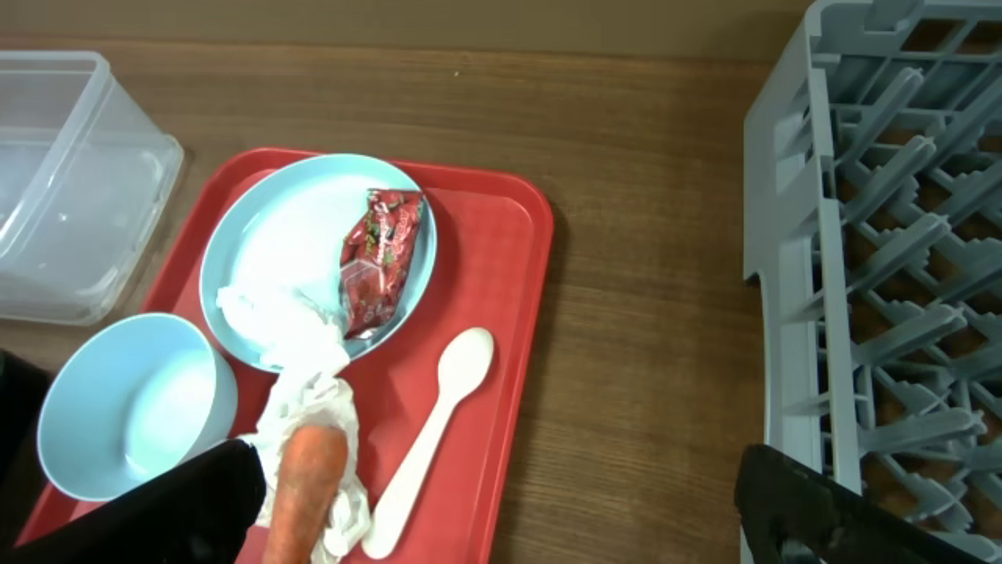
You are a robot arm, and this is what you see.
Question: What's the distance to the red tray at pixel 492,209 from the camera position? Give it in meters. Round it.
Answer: Roughly 0.40 meters

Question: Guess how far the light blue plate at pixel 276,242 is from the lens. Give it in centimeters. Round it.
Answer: Roughly 41 centimeters

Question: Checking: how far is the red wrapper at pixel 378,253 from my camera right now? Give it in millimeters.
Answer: Roughly 376 millimeters

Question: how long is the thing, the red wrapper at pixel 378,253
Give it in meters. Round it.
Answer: Roughly 0.12 meters

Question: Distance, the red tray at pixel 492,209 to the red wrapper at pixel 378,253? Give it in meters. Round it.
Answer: Roughly 0.09 meters

